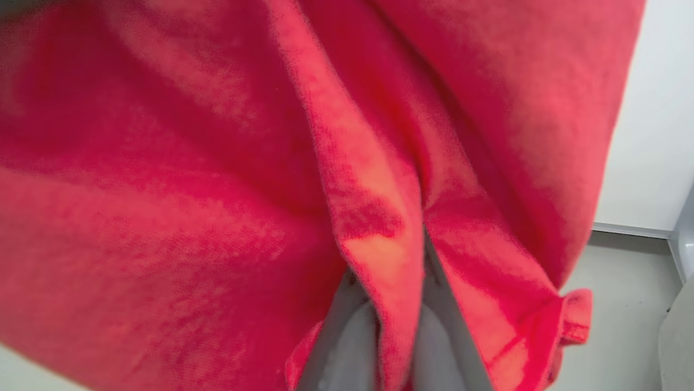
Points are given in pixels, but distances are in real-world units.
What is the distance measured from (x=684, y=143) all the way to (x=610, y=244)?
0.265 meters

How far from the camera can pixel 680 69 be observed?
1.573 ft

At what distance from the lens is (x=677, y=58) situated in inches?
18.65

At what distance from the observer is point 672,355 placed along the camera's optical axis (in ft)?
1.269

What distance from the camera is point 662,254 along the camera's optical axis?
68.0cm

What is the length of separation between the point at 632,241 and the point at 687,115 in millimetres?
313

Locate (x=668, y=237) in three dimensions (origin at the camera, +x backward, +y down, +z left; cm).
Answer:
(-63.4, 7.6, -59.0)

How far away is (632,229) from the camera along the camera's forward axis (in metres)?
0.653

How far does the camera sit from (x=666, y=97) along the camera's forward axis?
0.507 m

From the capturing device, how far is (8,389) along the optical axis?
2.418 feet

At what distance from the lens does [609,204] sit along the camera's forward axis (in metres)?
0.642

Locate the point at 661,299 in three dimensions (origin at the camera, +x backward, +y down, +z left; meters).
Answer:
(-0.608, 0.184, -0.555)

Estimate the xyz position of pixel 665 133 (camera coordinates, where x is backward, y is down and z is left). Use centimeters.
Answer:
(-53.4, -9.7, -48.8)

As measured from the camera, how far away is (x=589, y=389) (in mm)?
526
